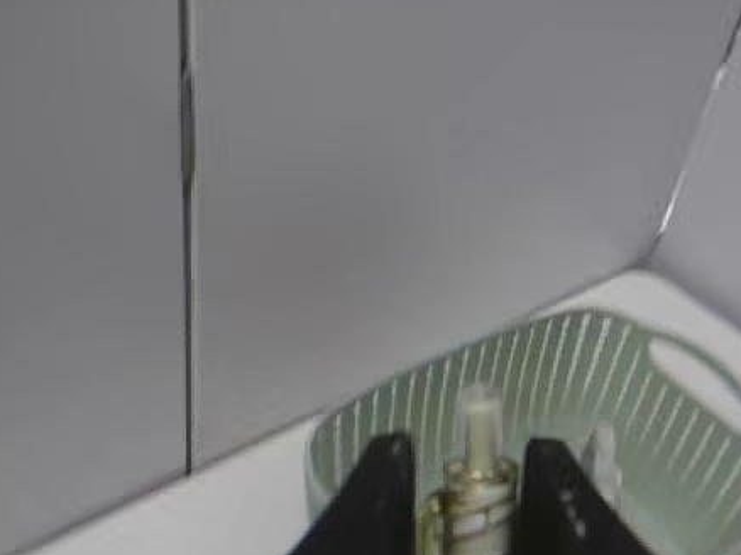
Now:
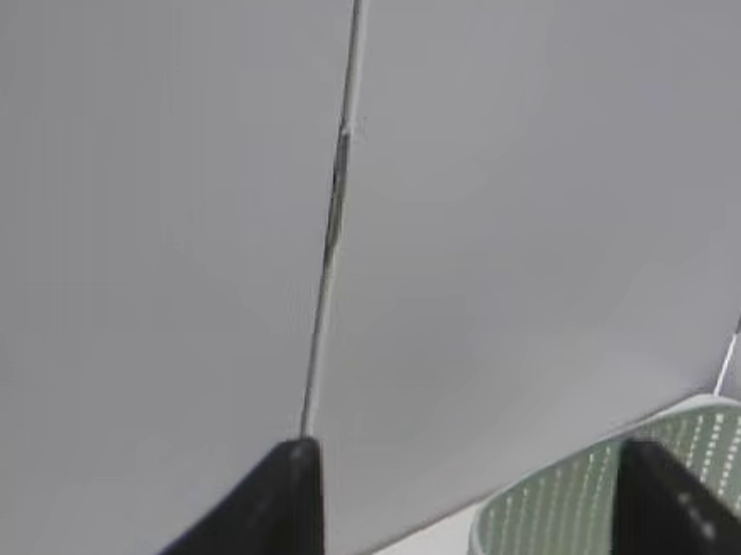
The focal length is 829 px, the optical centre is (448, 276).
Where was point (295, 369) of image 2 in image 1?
[170, 290]
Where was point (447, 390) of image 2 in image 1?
[337, 295]
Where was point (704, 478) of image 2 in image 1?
[573, 373]
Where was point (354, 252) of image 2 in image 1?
[213, 190]
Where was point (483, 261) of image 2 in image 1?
[358, 185]
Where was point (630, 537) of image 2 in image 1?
on the gripper
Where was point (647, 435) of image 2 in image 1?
[512, 340]
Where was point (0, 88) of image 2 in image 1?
out of view
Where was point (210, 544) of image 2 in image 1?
on the gripper
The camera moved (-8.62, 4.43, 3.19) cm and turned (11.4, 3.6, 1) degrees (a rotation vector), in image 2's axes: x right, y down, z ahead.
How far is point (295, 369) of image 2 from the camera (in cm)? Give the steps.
In image 1: (170, 290)
Lens distortion: small
Without the rotation = (170, 290) rotated by (-11.4, -3.6, -1) degrees = (105, 466)
Parallax in x = 105 - 295 = -190 px
Pixels from centre = 105 - 448 = -343 px
Depth = (focal length × move right - pixels from centre × move ahead) / parallax = (829 × (-8.62) - (-343) × 3.19) / (-190) = (-7145.98 - (-1094.17)) / (-190) = -6051.81 / (-190) = 31.9 cm
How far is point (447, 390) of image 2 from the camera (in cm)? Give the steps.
In image 1: (337, 295)
Lens distortion: small
Without the rotation = (337, 295) rotated by (-11.4, -3.6, -1) degrees = (282, 467)
Parallax in x = 282 - 447 = -165 px
Pixels from centre = 282 - 448 = -166 px
Depth = (focal length × move right - pixels from centre × move ahead) / parallax = (829 × (-8.62) - (-166) × 3.19) / (-165) = (-7145.98 - (-529.54)) / (-165) = -6616.44 / (-165) = 40.1 cm
